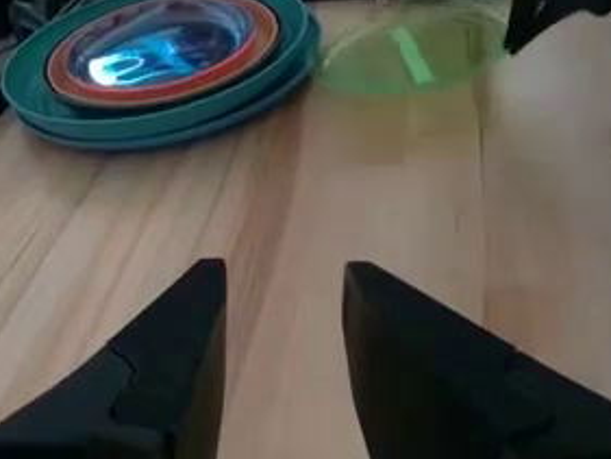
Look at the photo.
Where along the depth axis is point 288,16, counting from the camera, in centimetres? Maybe 56.4 centimetres.
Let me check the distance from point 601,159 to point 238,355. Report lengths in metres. 0.247 metres
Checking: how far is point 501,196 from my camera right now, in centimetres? About 41.8 centimetres from the camera.
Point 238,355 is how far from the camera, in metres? Close to 0.349 metres.
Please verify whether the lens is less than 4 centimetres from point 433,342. no
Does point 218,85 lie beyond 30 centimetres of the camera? yes
